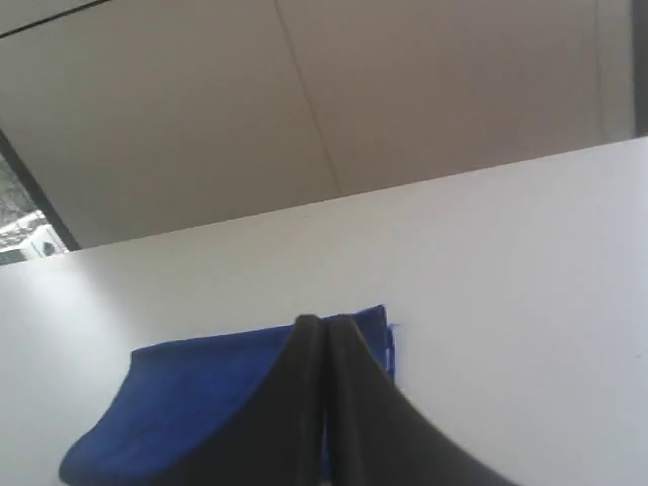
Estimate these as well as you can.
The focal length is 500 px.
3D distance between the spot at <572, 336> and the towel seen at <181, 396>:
36.0 centimetres
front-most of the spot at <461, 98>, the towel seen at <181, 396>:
The towel seen at <181, 396>
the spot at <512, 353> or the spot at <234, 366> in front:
The spot at <512, 353>
